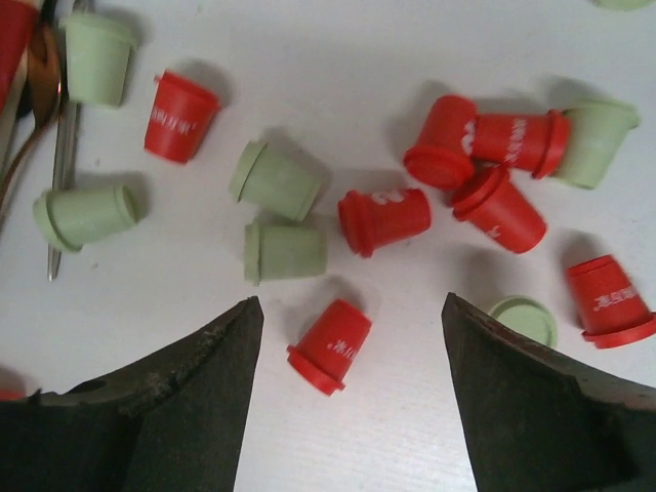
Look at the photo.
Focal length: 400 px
Pixel column 173, row 394 lies at roughly seventy-two millimetres from the camera.
The distance from the camera to pixel column 50, row 255 is two hundred thirty-seven millimetres.
The range from the camera to pixel column 162, row 275 is two hundred thirty-five millimetres.
